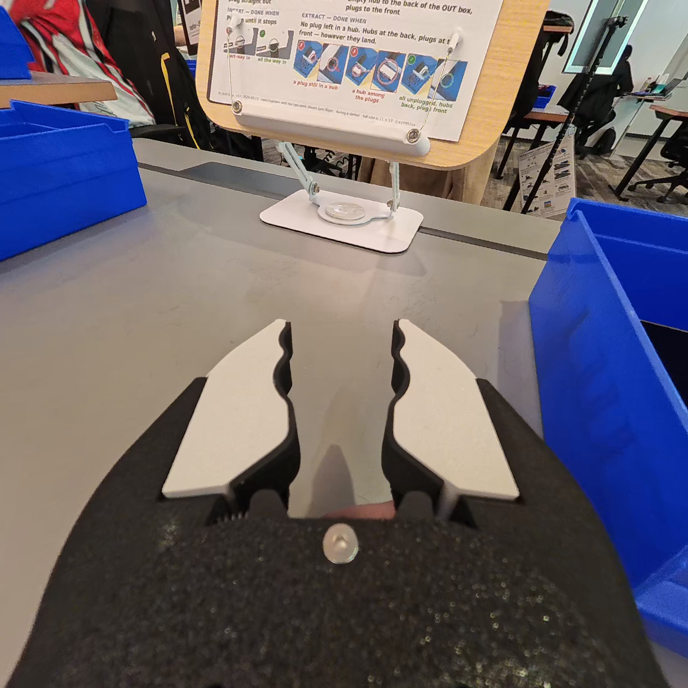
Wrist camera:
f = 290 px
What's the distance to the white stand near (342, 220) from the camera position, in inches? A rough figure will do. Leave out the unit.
17

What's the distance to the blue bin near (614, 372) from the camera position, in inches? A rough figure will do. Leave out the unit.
5

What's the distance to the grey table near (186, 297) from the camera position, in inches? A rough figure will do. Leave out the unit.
11

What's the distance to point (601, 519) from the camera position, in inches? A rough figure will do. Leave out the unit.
5

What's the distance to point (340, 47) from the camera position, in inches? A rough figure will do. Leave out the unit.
11

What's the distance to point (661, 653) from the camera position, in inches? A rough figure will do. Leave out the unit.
5

